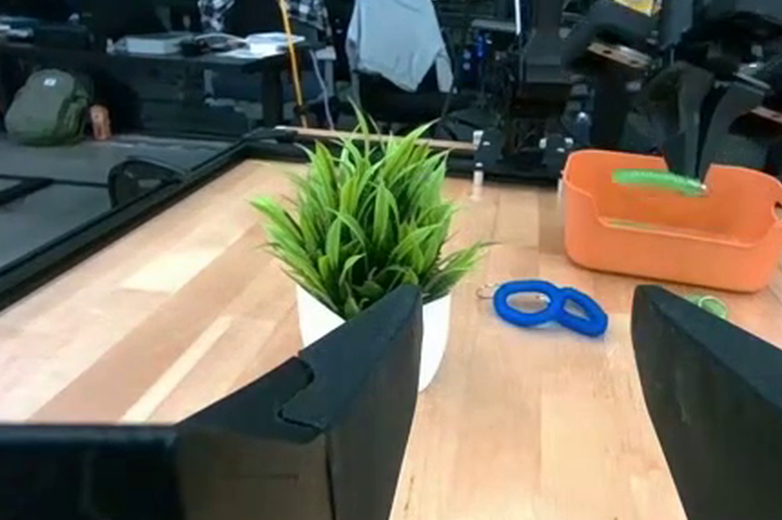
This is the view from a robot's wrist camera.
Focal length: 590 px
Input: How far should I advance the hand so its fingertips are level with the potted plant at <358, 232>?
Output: 0.174 m
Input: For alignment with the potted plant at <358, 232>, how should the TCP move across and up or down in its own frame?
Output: Left by 0.070 m; down by 0.054 m
